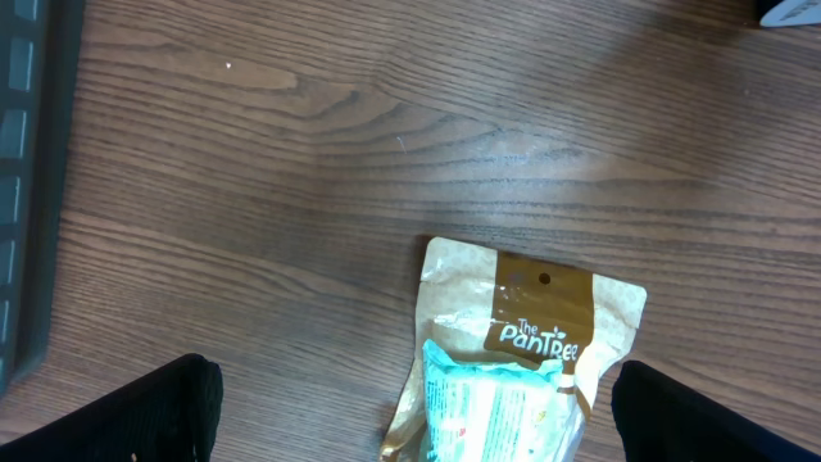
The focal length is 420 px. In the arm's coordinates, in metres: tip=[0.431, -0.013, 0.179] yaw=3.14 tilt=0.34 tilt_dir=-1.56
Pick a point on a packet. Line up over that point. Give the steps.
Packet: at (520, 312)
Going straight down, the gripper lands at: (411, 249)
Gap right in the picture ≈ 0.064 m
Gap up in the picture ≈ -0.030 m
Picture right, in the arm's axes = (cos(yaw), sin(yaw)) = (cos(3.14), sin(3.14)) = (-1.000, 0.002)
Picture up, in the arm's axes = (-sin(yaw), cos(yaw)) = (-0.002, -1.000)
Move = gap right * picture right + gap up * picture up = 0.064 * (-1.000, 0.002) + (-0.030) * (-0.002, -1.000) = (-0.064, 0.030) m
New position = tip + move = (0.431, -0.013) + (-0.064, 0.030) = (0.367, 0.017) m
Length of the move = sqrt((-0.064)^2 + 0.030^2) = 0.071 m
Already lined up (within 0.02 m)? 0.071 >= 0.02, so no
